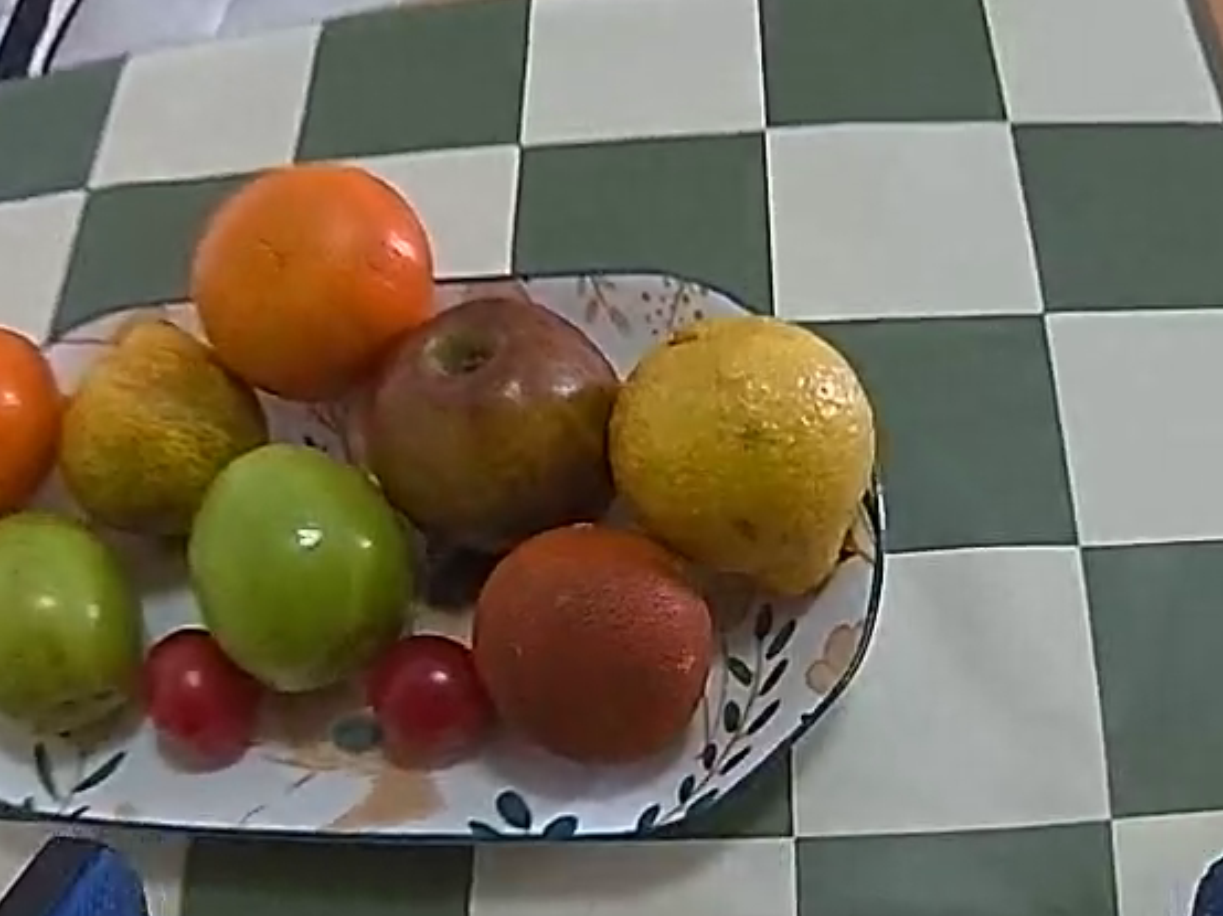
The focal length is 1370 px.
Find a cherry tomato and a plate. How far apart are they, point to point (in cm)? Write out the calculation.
Cherry tomato: pixel (433, 705), depth ≈ 31.8 cm
Plate: pixel (312, 773), depth ≈ 32.9 cm
Offset across the image ≈ 3.9 cm
Depth offset = 32.9 − 31.8 = 1.1 cm
Straight-line distance = √(offset across the image² + depth offset²) = √(3.9² + 1.1²) = 4.1 cm
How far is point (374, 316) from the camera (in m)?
0.336
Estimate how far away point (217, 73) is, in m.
0.467
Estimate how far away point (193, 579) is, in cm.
32.2
